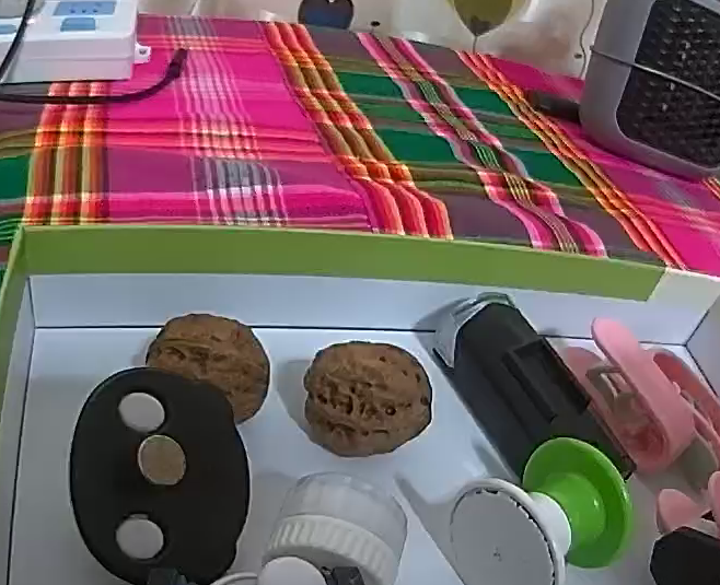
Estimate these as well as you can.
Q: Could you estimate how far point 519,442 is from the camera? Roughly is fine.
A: 7 inches
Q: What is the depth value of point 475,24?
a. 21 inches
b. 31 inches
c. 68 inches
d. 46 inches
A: a.
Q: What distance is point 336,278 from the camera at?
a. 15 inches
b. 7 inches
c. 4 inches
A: b.
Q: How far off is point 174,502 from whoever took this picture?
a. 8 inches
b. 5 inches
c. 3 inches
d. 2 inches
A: b.
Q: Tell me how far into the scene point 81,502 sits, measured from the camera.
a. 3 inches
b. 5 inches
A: b.
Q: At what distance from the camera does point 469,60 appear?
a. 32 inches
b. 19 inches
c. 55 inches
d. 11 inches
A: b.
